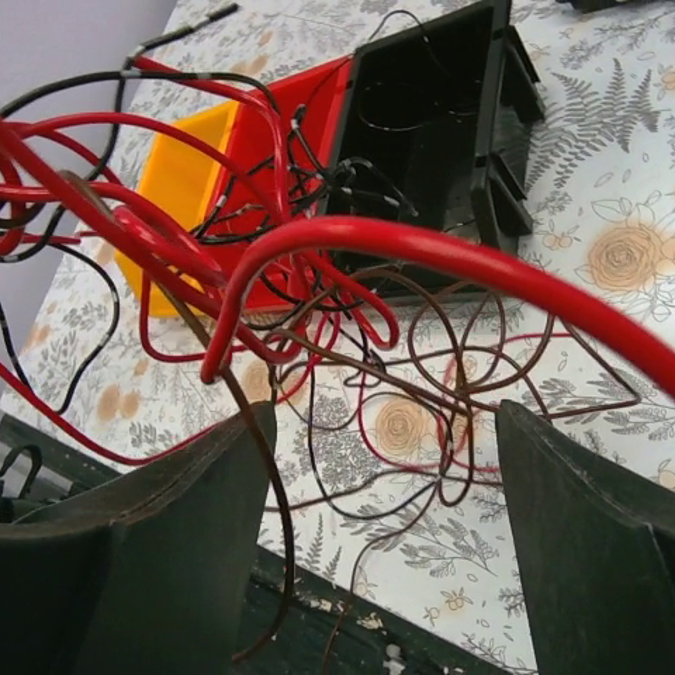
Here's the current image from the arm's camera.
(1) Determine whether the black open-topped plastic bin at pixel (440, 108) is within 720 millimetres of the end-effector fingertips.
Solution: Yep
